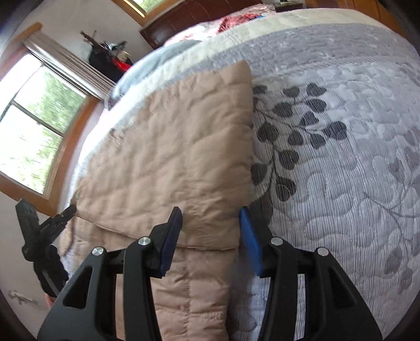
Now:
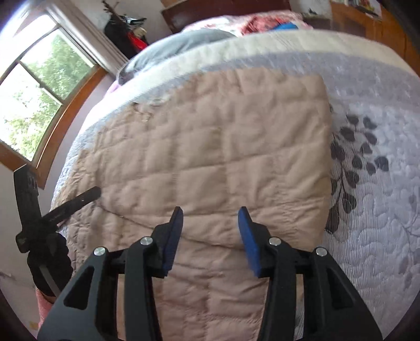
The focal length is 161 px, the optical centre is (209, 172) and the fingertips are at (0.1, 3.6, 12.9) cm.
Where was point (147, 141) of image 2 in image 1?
[115, 162]
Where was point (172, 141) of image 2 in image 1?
[127, 159]
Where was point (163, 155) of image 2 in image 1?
[122, 171]
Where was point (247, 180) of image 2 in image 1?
[165, 179]
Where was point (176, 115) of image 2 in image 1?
[135, 135]
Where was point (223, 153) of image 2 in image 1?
[155, 160]
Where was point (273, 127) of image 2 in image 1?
[188, 126]
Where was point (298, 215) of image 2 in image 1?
[205, 208]
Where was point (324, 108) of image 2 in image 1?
[240, 92]
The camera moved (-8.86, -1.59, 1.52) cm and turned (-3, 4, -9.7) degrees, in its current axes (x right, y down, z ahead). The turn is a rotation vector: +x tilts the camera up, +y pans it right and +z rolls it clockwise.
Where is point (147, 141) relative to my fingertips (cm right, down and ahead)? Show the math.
In image 1: (115, 162)
Lens distortion: too large to triangulate
Depth ~ 22.2 cm
Right of the camera ~ -9.2 cm
Down from the camera ~ -4.5 cm
From the fingertips = (right, down, depth) - fingertips = (-9.2, -4.5, 22.2) - (0.1, 3.6, 12.9) = (-9.3, -8.1, 9.3) cm
Would closing now pinch that exact spot? no
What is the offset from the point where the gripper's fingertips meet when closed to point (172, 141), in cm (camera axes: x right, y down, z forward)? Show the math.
In image 1: (127, 159)
Lens distortion: too large to triangulate
Depth ~ 19.5 cm
Right of the camera = (x - centre x) * depth / focal length = (172 - 209) * 19.5 / 161 = -4.5 cm
Down from the camera = (y - centre y) * depth / focal length = (141 - 172) * 19.5 / 161 = -3.8 cm
From the fingertips = (right, down, depth) - fingertips = (-4.5, -3.8, 19.5) - (0.1, 3.6, 12.9) = (-4.6, -7.4, 6.6) cm
Would closing now pinch that exact spot? no
